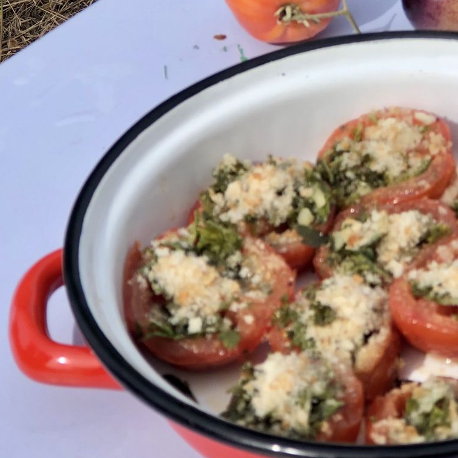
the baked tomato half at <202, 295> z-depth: 59.4 cm
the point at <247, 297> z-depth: 60.2 cm
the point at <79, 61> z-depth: 77.4 cm
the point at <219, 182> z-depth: 64.6 cm
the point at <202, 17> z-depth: 80.8 cm
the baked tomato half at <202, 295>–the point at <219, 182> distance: 6.7 cm
